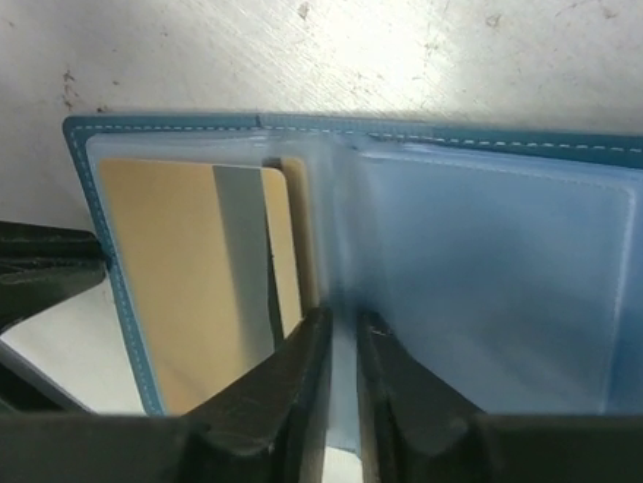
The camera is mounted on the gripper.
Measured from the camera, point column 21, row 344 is 22.1cm away.
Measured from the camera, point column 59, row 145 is 16.7cm away.
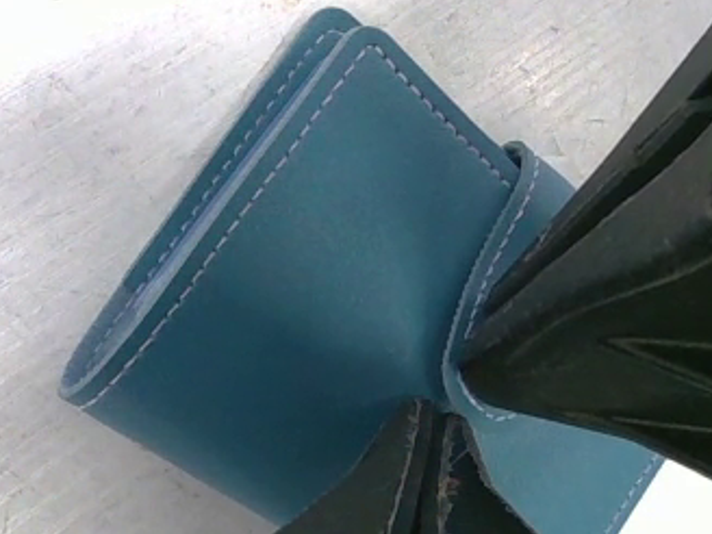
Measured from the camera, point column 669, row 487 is 19.1cm away.
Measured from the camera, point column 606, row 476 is 16.2cm away.
